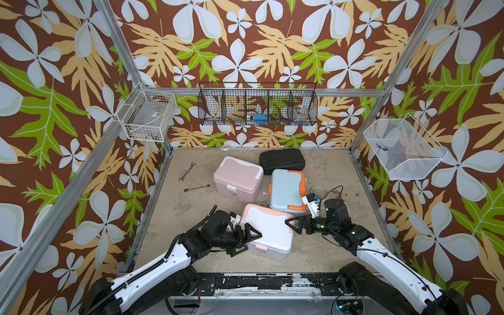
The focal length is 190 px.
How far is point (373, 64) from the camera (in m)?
0.869
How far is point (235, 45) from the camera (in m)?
0.798
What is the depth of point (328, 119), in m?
1.097
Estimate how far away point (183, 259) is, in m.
0.528
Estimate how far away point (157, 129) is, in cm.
78.0
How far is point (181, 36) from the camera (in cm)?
78.3
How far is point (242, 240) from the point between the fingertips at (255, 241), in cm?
10.3
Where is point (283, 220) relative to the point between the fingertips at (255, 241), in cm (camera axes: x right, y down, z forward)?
11.4, -7.3, 2.7
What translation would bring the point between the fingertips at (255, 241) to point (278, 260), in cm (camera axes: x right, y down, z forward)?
10.0, 11.2, 7.8
